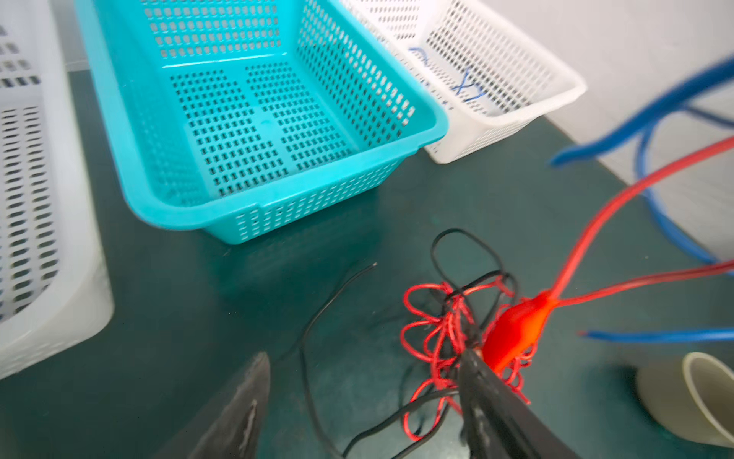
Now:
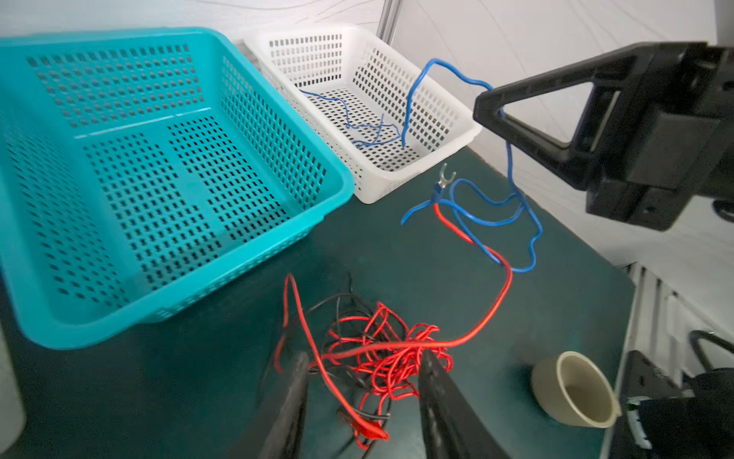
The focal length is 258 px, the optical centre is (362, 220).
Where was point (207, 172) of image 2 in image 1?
[281, 113]
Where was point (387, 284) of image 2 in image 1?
[462, 248]
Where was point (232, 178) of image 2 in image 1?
[304, 121]
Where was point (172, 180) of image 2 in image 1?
[248, 115]
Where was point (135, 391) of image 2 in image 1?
[209, 306]
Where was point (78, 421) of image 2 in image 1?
[158, 323]
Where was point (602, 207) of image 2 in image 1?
moved
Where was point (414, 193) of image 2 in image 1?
[492, 161]
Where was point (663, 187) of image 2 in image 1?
moved
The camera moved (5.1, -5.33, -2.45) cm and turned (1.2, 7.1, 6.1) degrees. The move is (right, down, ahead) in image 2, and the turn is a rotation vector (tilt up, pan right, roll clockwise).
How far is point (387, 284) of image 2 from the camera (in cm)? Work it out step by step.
In image 1: (462, 248)
Lens distortion: small
Corrected for the turn = (462, 248) rotated by (-1.2, -7.1, -6.1) degrees = (430, 244)
Parallax in x = 430 - 387 = 43 px
Pixels from centre = 430 - 362 = 68 px
Depth = (focal length * move right - pixels from centre * move ahead) / parallax = (258 * 5.1 - 68 * (-2.45)) / 43 = (1315.8 - (-166.6)) / 43 = 1482.4 / 43 = 34.5 cm
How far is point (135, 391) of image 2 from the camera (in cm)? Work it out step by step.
In image 1: (209, 306)
Lens distortion: small, but non-square pixels can throw off triangulation
Depth by eye: about 22.7 cm
